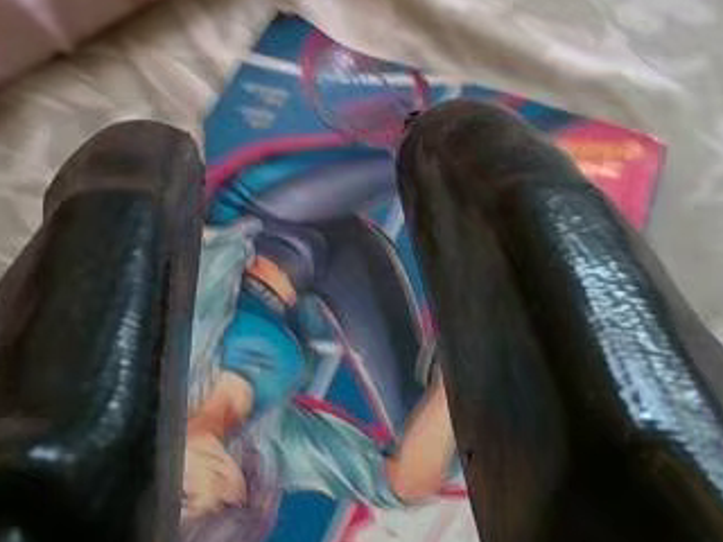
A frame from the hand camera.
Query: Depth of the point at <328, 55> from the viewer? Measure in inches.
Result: I'd estimate 12.7 in.
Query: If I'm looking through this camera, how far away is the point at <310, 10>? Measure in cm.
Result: Roughly 35.0 cm from the viewpoint.
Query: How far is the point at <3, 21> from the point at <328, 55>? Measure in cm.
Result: It comes to 11.6 cm.
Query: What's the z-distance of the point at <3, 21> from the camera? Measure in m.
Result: 0.304 m from the camera.
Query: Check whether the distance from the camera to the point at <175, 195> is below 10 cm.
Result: yes
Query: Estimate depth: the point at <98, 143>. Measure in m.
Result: Somewhere near 0.089 m.
